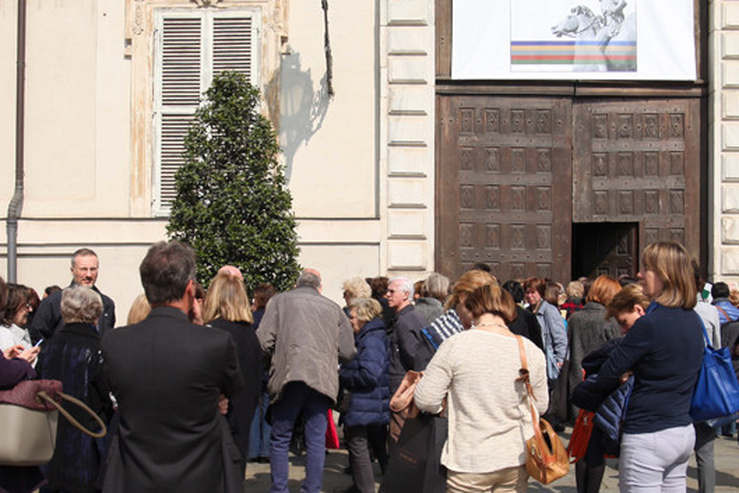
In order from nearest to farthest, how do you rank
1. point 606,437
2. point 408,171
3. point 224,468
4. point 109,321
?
point 224,468
point 606,437
point 109,321
point 408,171

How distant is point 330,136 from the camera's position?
15069mm

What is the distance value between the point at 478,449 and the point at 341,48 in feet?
34.8

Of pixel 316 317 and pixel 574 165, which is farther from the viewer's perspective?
pixel 574 165

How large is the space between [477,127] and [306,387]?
750 centimetres

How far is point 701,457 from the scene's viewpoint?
7.76 meters

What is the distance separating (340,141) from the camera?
1506 centimetres

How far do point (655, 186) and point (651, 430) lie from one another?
10.3 metres

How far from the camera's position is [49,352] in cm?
658

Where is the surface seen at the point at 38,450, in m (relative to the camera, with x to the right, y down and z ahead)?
(-1.48, 0.92, 5.08)

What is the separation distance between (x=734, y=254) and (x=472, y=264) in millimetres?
3371

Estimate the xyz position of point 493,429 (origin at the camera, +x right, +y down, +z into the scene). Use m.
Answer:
(0.56, 0.83, 5.10)

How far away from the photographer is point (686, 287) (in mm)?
5596

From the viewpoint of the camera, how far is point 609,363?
548cm

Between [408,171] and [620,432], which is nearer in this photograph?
[620,432]

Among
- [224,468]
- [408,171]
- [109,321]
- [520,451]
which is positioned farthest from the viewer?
[408,171]

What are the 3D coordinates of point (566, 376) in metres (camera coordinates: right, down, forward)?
(2.06, 1.36, 11.83)

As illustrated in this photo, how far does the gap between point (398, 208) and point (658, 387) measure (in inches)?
375

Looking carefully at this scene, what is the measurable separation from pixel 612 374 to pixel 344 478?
5122 mm

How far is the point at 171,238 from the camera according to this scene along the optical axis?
13459 millimetres

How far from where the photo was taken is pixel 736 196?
581 inches

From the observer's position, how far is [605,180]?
1529 cm

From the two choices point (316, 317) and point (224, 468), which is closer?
point (224, 468)
